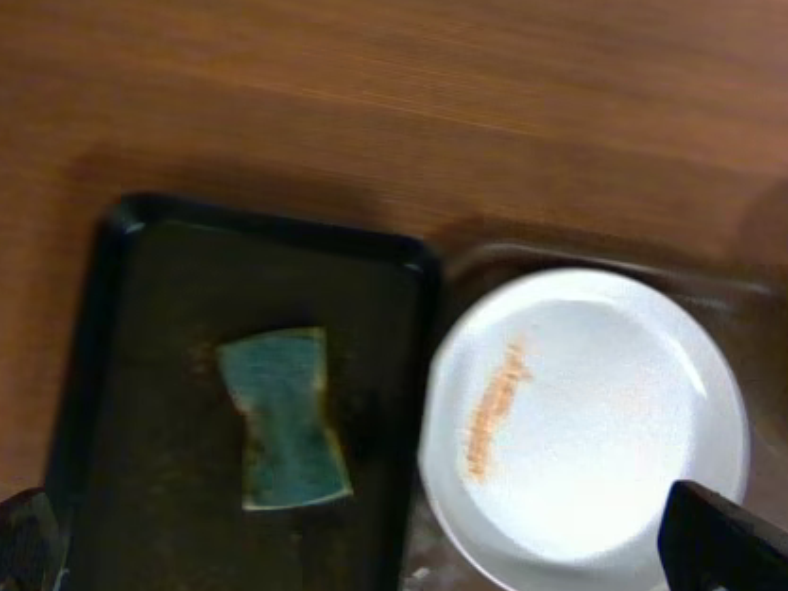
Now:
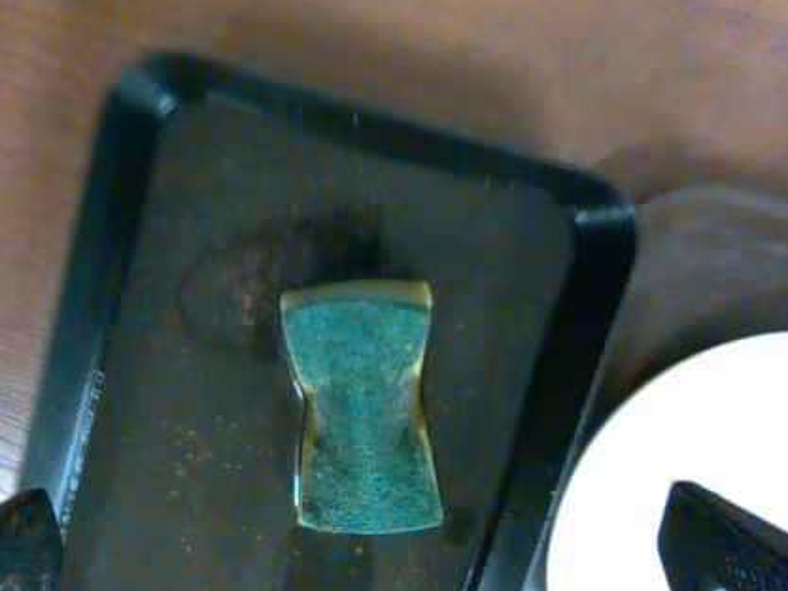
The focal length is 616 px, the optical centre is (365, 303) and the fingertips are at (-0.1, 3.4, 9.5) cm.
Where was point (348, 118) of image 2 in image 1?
[256, 222]
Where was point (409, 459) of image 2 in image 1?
[319, 447]
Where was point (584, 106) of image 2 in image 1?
[414, 202]
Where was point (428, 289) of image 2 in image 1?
[322, 330]
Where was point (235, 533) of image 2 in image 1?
[201, 531]
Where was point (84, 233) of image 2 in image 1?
[83, 317]
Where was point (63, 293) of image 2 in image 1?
[68, 362]
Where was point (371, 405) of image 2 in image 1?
[286, 410]
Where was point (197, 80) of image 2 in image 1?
[156, 208]
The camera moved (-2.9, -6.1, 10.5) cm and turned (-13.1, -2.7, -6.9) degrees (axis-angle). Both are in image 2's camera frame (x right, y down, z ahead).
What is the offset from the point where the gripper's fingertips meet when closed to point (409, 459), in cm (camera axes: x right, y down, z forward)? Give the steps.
Match in image 1: (319, 447)
Lens distortion: small
Corrected for the turn = (319, 447) rotated by (13.1, 2.7, 6.9) degrees = (341, 299)
Disparity in y = 299 - 459 = -160 px
Pixels from centre = 299 - 303 = -4 px
Depth = (focal length × move down - pixels from centre × move ahead) / disparity = (616 × (-6.1) - (-4) × 10.5) / (-160) = (-3757.6 - (-42)) / (-160) = -3715.6 / (-160) = 23.2 cm
Right of the camera = (x - centre x) × depth / focal length = (409 - 365) × 23.2 / 616 = 1.7 cm
Down from the camera = (y - centre y) × depth / focal length = (459 - 303) × 23.2 / 616 = 5.9 cm
From the fingertips = (right, down, depth) - fingertips = (1.7, 5.9, 23.2) - (-0.1, 3.4, 9.5) = (1.8, 2.5, 13.7) cm
Between the fingers? no
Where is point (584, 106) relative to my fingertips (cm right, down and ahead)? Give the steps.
Match in image 1: (414, 202)
Lens distortion: small
Corrected for the turn = (414, 202) rotated by (13.1, 2.7, 6.9) degrees = (469, 57)
Disparity in x = 469 - 584 = -115 px
Pixels from centre = 469 - 365 = 104 px
Depth = (focal length × move right - pixels from centre × move ahead) / disparity = (616 × (-2.9) - 104 × 10.5) / (-115) = (-1786.4 - 1092) / (-115) = -2878.4 / (-115) = 25.0 cm
Right of the camera = (x - centre x) × depth / focal length = (584 - 365) × 25.0 / 616 = 8.9 cm
Down from the camera = (y - centre y) × depth / focal length = (106 - 303) × 25.0 / 616 = -8.0 cm
From the fingertips = (right, down, depth) - fingertips = (8.9, -8.0, 25.0) - (-0.1, 3.4, 9.5) = (9.0, -11.4, 15.5) cm
Between the fingers? no
